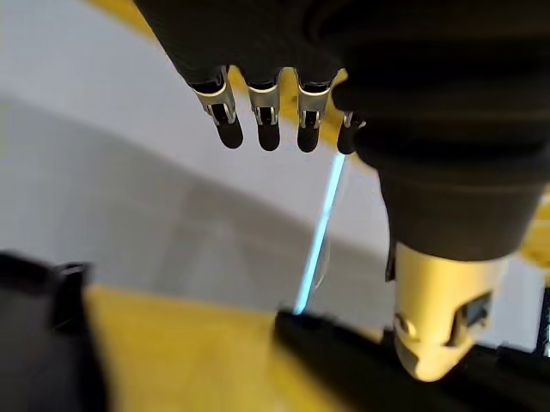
Which object, the spot at pixel <444, 226> or the spot at pixel <433, 358>, has more distance to the camera? Answer in a sentence. Of the spot at pixel <444, 226> and the spot at pixel <433, 358>, the one sitting further away is the spot at pixel <433, 358>.
Which of the spot at pixel <57, 340> or the spot at pixel <388, 204> is the shorter distance from the camera? Answer in a sentence. For the spot at pixel <57, 340> versus the spot at pixel <388, 204>, closer to the camera is the spot at pixel <388, 204>.
Depth estimate for the spot at pixel <354, 92>, please. In millimeters, please. Answer in a sentence. The spot at pixel <354, 92> appears at a camera distance of 62 millimeters.
What's the distance from my viewpoint to the spot at pixel <519, 242> (millimeters)? Answer in a sentence. The camera depth at the spot at pixel <519, 242> is 63 millimeters.
Checking: how far is the spot at pixel <418, 378> from my camera right now (millimeters)? Answer in a sentence. The distance from the camera to the spot at pixel <418, 378> is 95 millimeters.
